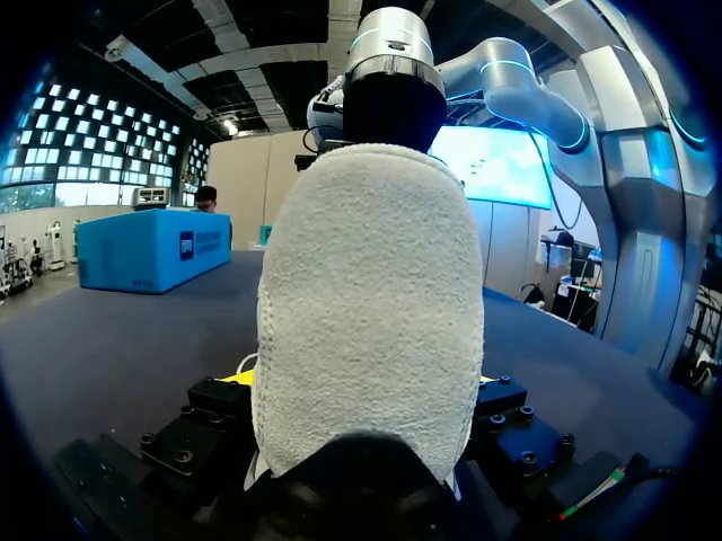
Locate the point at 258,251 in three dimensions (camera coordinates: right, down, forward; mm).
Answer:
(-398, -96, 889)

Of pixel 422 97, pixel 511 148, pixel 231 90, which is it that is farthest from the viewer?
pixel 231 90

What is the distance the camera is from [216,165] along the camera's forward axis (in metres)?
2.153

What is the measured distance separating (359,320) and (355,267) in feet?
0.038

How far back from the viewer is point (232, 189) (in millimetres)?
2223

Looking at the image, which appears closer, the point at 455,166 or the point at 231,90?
the point at 455,166

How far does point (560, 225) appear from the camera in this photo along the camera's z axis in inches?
82.75

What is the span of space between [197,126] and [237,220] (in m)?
4.434

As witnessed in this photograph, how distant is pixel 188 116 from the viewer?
364.0 cm

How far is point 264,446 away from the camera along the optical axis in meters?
0.050

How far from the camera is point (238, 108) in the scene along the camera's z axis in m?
3.993

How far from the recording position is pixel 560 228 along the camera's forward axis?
2.095m

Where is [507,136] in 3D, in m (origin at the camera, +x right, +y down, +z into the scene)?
(1.212, -1.140, 1.425)

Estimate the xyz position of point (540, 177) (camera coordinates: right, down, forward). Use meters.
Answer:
(1.448, -0.785, 1.365)

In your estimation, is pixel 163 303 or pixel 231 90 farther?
pixel 231 90

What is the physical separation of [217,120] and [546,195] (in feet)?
20.915

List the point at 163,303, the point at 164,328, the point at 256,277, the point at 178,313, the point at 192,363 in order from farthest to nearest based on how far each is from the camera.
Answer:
1. the point at 256,277
2. the point at 163,303
3. the point at 178,313
4. the point at 164,328
5. the point at 192,363

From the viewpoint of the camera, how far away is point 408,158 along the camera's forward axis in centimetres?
5.7

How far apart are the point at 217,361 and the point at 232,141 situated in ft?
9.280

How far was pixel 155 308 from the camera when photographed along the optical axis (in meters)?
0.240

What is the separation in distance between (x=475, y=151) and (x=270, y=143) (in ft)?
6.572

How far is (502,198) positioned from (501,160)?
0.325 metres
